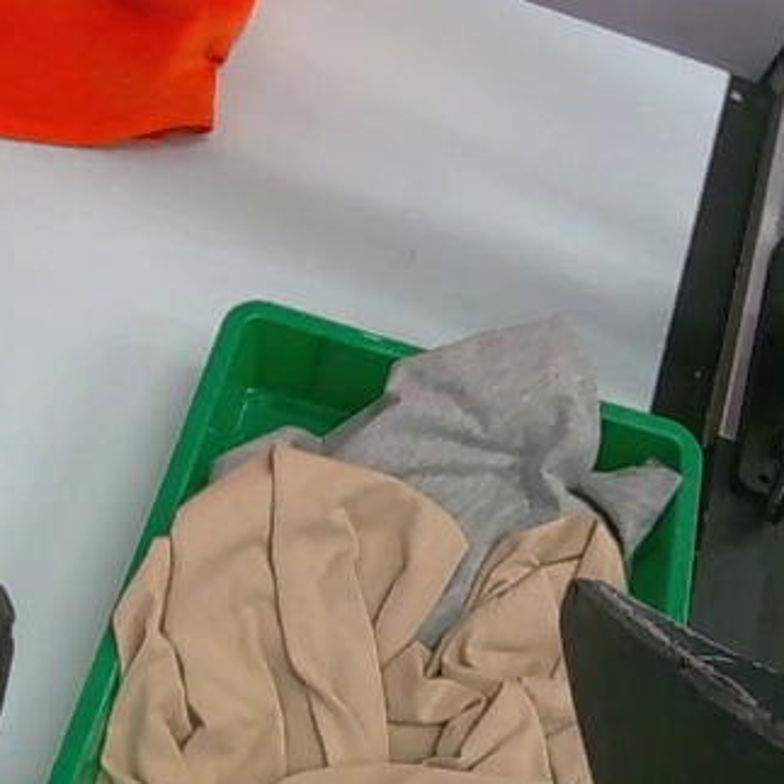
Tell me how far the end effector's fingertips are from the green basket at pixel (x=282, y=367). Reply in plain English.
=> Around 14.3 in, I'd say.
